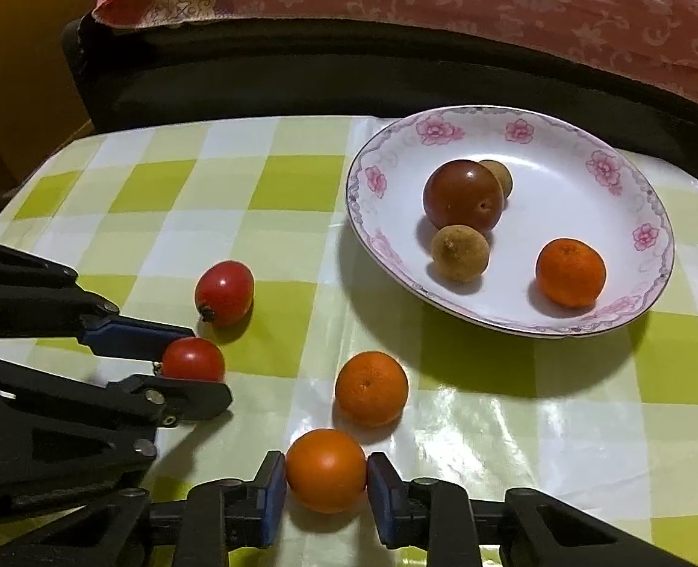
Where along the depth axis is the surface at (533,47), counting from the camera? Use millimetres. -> About 278mm.
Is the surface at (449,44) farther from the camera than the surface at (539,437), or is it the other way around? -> The surface at (449,44).
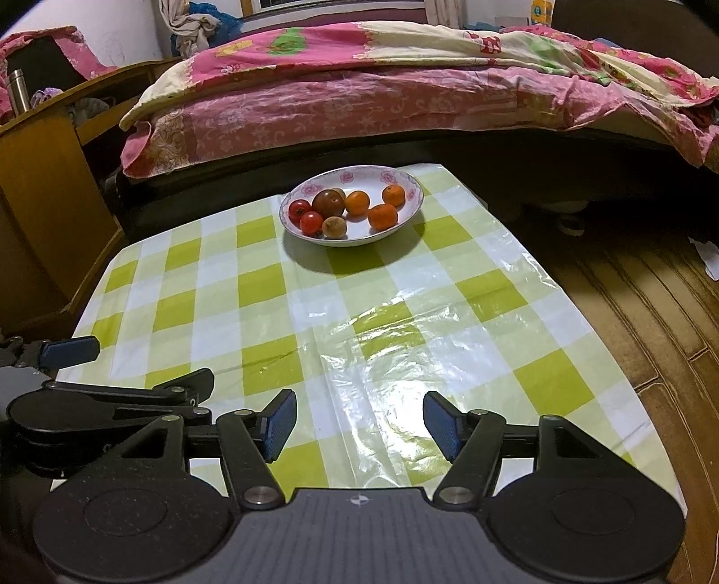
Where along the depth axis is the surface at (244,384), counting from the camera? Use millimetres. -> About 286mm.
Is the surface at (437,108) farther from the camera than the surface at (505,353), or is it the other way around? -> The surface at (437,108).
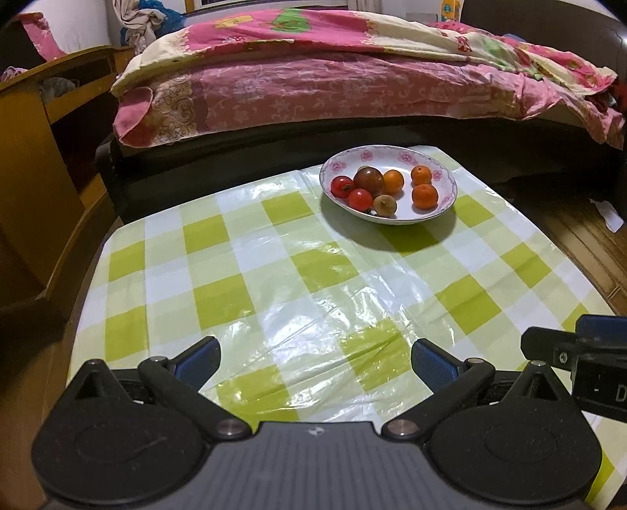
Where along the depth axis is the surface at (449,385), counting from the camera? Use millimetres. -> About 76mm.
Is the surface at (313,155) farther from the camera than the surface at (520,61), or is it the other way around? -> The surface at (520,61).
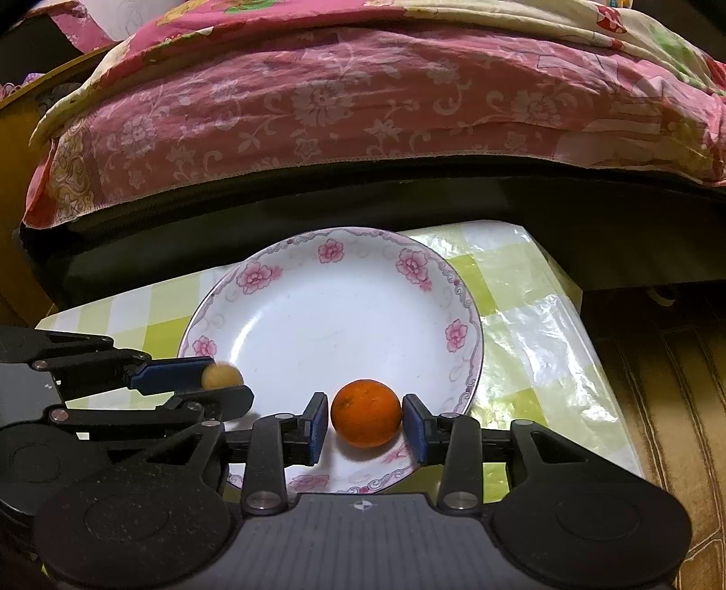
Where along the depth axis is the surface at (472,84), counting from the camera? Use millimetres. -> About 196mm.
